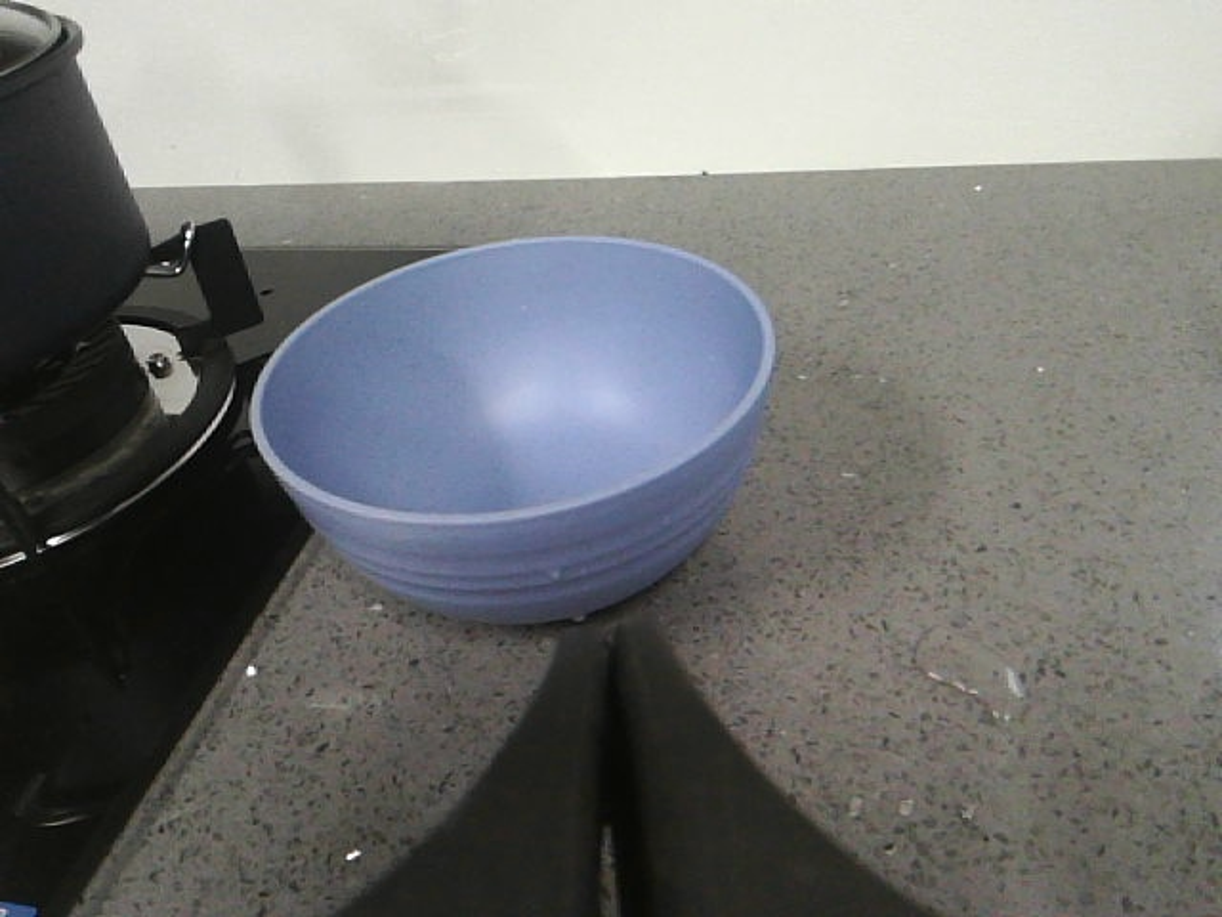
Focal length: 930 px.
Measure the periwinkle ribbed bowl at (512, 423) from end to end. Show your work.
Real size ≈ 13.4 cm
Opposite edges: (252, 430), (758, 430)
Size in the image = 758 − 252 = 506 px
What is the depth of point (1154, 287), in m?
0.402
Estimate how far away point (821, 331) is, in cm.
40.3
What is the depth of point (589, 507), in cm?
21.3
